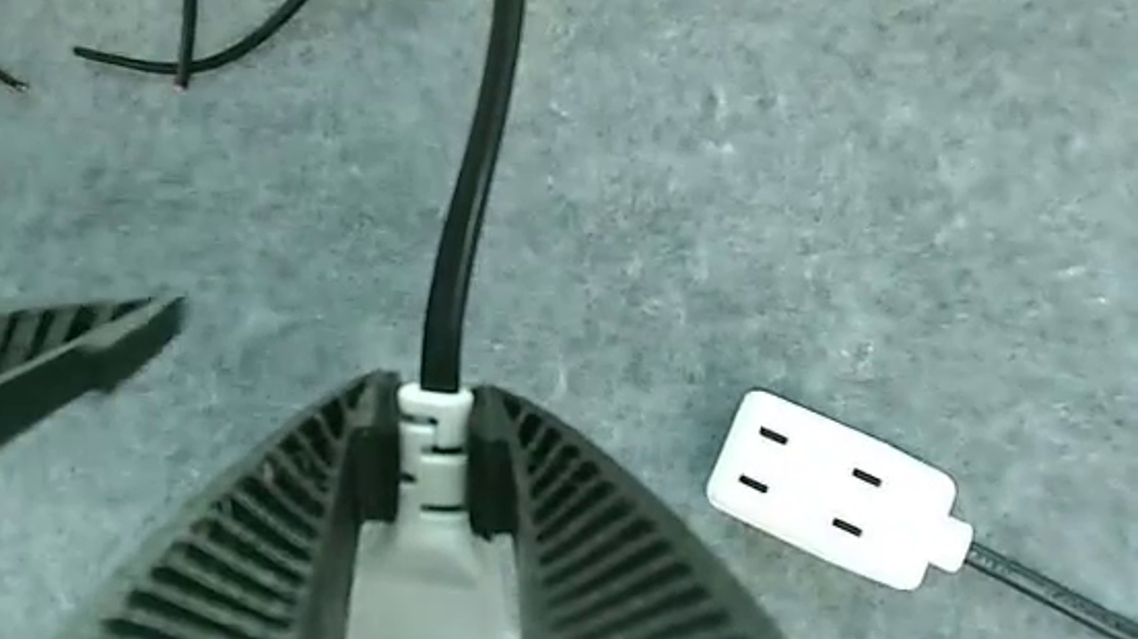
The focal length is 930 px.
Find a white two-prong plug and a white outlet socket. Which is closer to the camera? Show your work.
White two-prong plug: pixel (421, 563), depth ≈ 12.3 cm
White outlet socket: pixel (840, 489), depth ≈ 20.9 cm
Compare the depths: 12.3 < 20.9
Closer to the camera: white two-prong plug
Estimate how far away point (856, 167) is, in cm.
24.0
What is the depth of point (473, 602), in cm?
12.4
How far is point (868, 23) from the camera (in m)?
0.248
